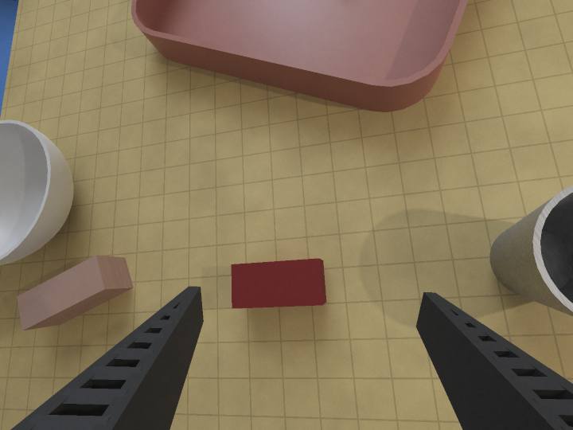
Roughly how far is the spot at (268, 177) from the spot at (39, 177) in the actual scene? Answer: Between the spot at (268, 177) and the spot at (39, 177), the distance is 244 mm.
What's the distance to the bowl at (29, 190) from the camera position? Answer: The camera depth at the bowl at (29, 190) is 309 mm.
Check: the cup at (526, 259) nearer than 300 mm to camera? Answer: yes
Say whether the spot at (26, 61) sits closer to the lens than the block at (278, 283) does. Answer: no
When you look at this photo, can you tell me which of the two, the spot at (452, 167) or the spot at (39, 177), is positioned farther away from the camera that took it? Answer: Comparing how far the spot at (452, 167) and the spot at (39, 177) are from the camera, the farther is the spot at (39, 177).
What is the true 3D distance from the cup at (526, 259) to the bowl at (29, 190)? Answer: Straight-line distance, the cup at (526, 259) to the bowl at (29, 190): 417 mm.
